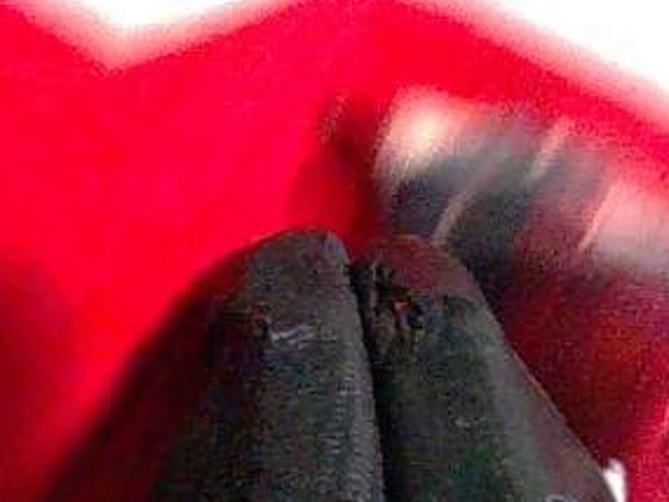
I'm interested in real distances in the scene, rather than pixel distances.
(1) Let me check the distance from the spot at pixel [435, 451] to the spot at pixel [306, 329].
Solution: 1.3 cm
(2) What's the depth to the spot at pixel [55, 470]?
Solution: The spot at pixel [55, 470] sits about 7.4 cm away.
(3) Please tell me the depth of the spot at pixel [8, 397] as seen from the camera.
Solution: The camera is 7.6 cm from the spot at pixel [8, 397].
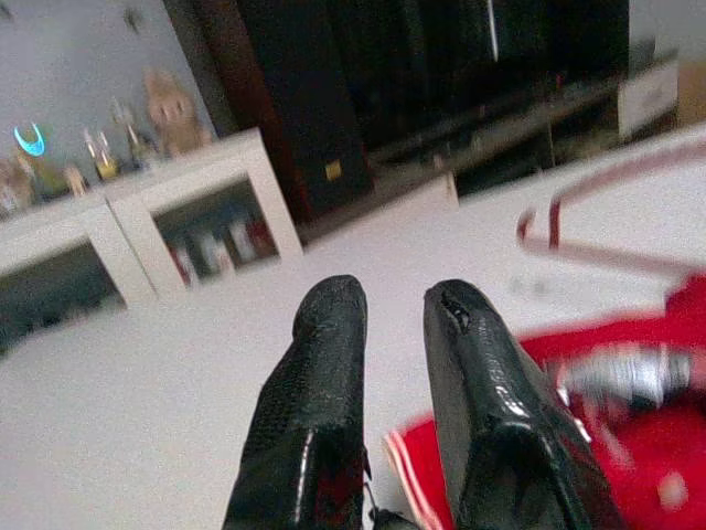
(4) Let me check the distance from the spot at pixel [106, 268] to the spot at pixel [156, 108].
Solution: 47.6 cm
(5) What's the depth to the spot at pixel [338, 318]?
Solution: The spot at pixel [338, 318] sits about 7.8 cm away.
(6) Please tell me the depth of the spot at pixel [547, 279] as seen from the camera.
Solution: The camera is 43.8 cm from the spot at pixel [547, 279].
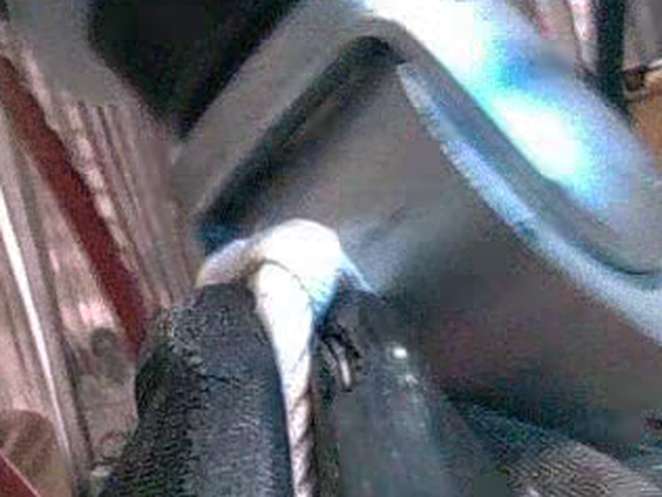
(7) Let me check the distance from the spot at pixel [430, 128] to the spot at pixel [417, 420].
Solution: 4.7 cm
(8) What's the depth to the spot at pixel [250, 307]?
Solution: The spot at pixel [250, 307] sits about 7.8 cm away.
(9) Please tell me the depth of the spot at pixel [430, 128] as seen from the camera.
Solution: The camera is 10.4 cm from the spot at pixel [430, 128].
